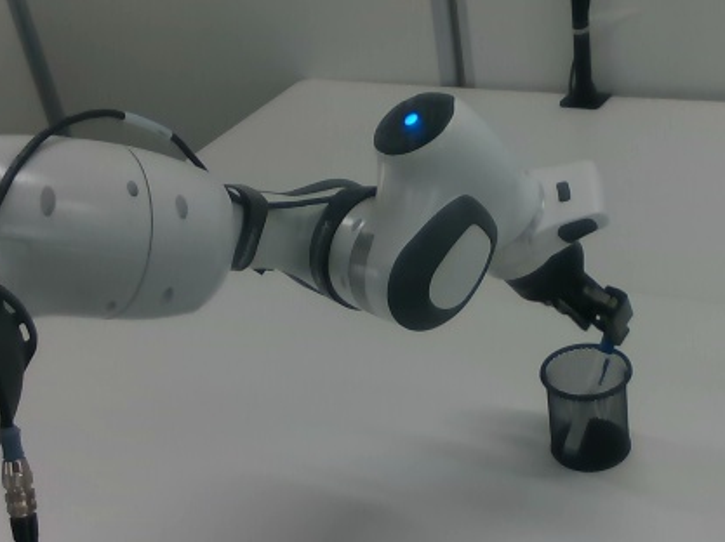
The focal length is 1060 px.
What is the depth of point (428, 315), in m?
0.81
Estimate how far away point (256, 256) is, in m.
0.83
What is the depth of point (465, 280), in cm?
81.7
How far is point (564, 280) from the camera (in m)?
0.93
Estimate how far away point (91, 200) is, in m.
0.60
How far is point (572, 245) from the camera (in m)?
0.93
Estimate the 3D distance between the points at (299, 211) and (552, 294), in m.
0.24
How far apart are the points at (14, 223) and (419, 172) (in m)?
0.31
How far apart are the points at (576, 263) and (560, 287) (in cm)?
2.6
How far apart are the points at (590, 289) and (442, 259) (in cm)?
21.5
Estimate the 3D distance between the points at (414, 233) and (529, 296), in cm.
18.8
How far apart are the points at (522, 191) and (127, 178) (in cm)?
34.6
